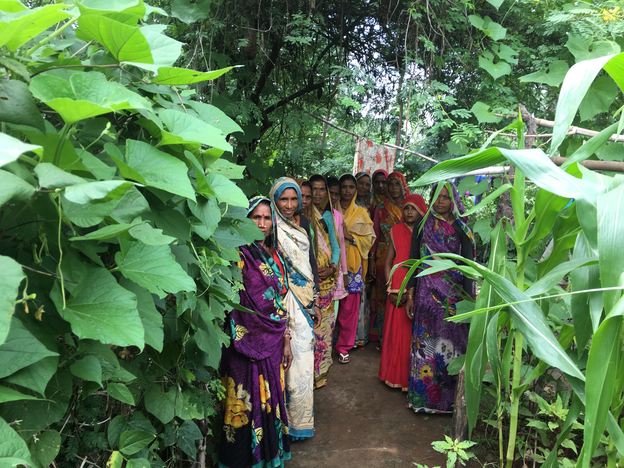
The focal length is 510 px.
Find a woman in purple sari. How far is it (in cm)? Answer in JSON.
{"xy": [438, 304], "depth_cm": 332.6}
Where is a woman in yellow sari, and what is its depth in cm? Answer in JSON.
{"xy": [324, 275], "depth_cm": 373.4}
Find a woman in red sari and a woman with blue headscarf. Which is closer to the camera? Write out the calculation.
Woman in red sari: pixel (394, 308), depth: about 370.9 cm
Woman with blue headscarf: pixel (297, 302), depth: about 309.7 cm
Compare the depths: 309.7 < 370.9
Closer: woman with blue headscarf
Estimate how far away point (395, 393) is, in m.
3.637
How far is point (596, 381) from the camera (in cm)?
137.1
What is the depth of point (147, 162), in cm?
128.8
